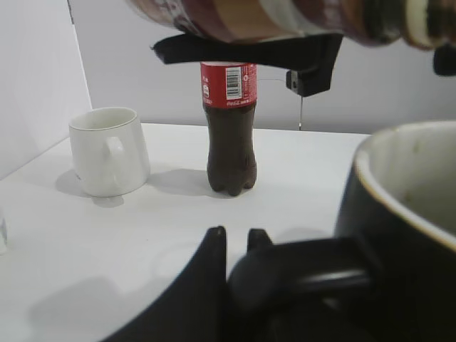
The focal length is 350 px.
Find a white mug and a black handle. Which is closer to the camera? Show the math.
White mug: at (109, 151), depth ≈ 40.1 cm
Black handle: at (299, 273), depth ≈ 6.8 cm
Compare the depths: 6.8 < 40.1
Answer: black handle
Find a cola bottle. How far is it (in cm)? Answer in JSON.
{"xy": [231, 128], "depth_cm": 39.4}
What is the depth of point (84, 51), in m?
0.648
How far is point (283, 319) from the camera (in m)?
0.067
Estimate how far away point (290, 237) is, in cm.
35.6
